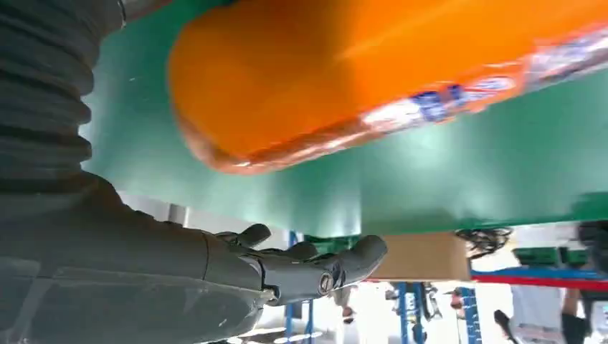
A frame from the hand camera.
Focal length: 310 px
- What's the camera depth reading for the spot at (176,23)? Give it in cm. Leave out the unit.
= 16.1
